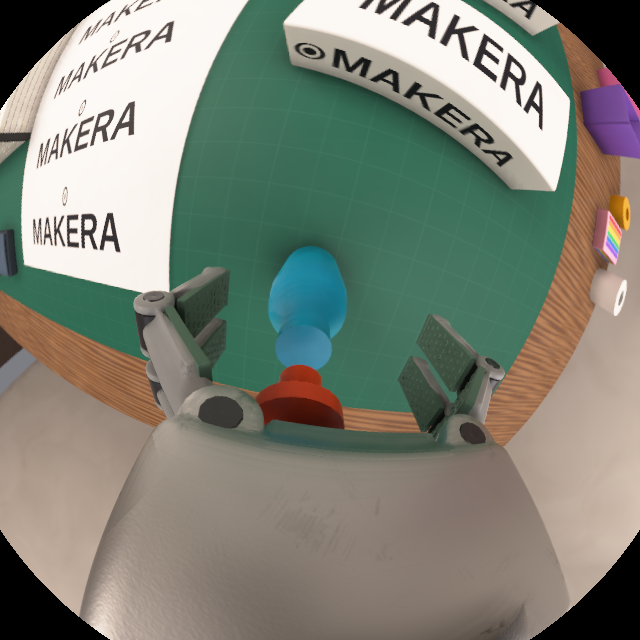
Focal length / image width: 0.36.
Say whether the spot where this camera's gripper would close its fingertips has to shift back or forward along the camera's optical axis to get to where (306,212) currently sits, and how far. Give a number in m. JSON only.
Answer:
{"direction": "forward", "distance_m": 0.121}

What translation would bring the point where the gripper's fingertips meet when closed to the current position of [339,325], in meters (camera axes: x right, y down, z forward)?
(0.012, -0.003, 0.046)

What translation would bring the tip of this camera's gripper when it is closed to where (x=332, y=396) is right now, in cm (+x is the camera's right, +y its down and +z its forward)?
(0.2, 2.1, -4.9)

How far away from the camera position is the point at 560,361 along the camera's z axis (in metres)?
0.380

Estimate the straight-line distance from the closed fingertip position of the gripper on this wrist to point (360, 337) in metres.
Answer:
0.204

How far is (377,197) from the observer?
24.2cm

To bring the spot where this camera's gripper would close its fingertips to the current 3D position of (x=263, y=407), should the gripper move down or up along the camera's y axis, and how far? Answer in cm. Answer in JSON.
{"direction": "down", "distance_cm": 2.3}

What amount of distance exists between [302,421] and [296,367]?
0.101ft

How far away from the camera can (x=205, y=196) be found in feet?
0.771

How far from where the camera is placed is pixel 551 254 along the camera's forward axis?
258 millimetres

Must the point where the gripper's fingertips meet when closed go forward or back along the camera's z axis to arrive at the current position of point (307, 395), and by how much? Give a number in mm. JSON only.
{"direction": "back", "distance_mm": 56}

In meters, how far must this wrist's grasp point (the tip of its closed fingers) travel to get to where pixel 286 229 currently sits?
0.178

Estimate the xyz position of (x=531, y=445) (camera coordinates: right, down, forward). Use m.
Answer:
(1.255, 0.745, 0.806)

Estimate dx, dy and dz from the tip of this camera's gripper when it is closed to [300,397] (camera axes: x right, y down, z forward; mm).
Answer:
(-9, 18, -57)

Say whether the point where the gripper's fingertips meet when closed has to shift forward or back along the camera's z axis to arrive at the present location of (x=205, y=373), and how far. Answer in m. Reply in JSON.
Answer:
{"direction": "back", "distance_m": 0.080}

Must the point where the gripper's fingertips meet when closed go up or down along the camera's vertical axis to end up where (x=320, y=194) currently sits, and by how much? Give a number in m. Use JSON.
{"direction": "up", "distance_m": 0.153}

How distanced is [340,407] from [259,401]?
0.029m

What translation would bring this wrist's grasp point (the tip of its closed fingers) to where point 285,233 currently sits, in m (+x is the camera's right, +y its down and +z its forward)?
(-0.044, -0.110, 0.132)

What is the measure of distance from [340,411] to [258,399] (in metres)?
0.030

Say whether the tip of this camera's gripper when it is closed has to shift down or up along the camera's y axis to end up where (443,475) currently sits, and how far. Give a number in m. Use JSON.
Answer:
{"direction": "down", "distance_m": 0.021}
